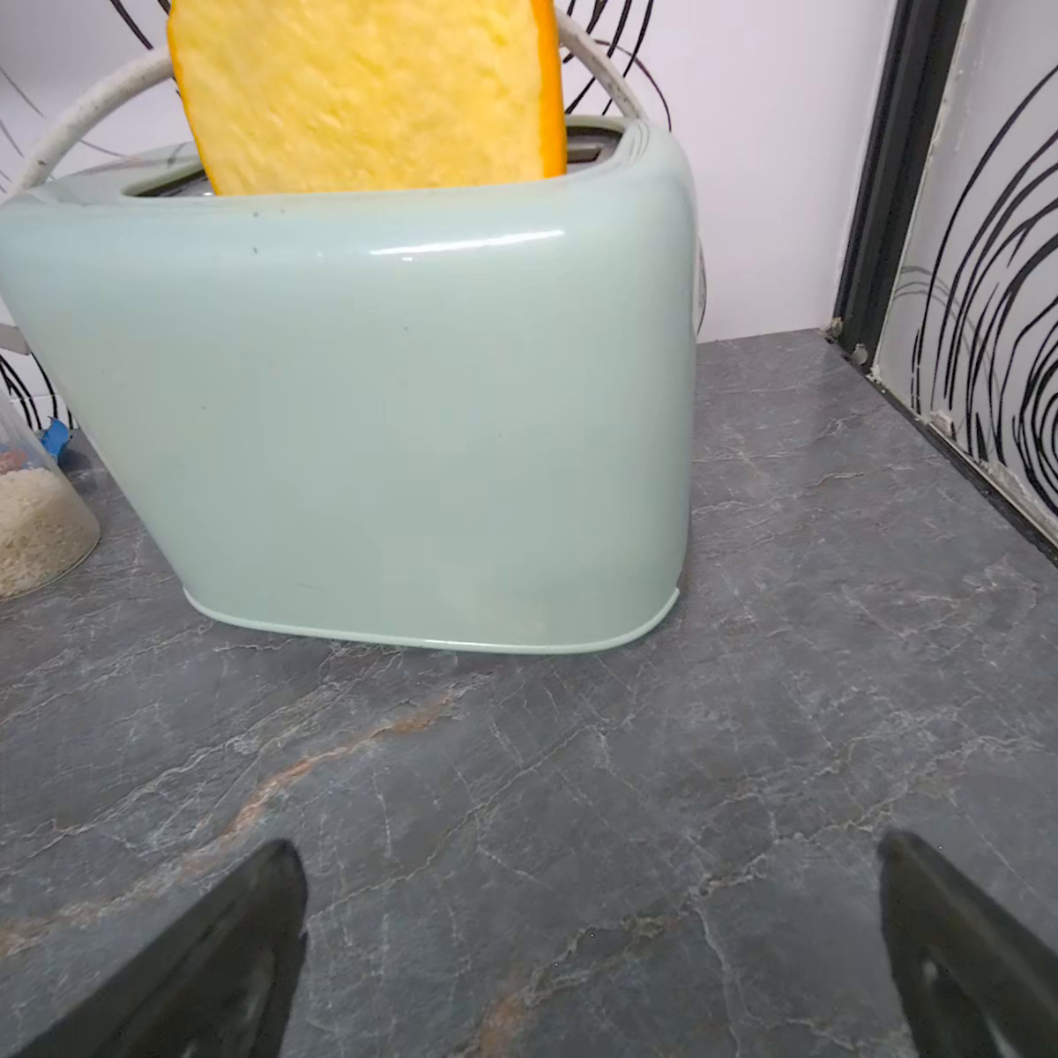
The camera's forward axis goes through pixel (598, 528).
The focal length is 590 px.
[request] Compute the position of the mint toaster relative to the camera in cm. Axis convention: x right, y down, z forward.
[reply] -6.0, -3.7, 17.0
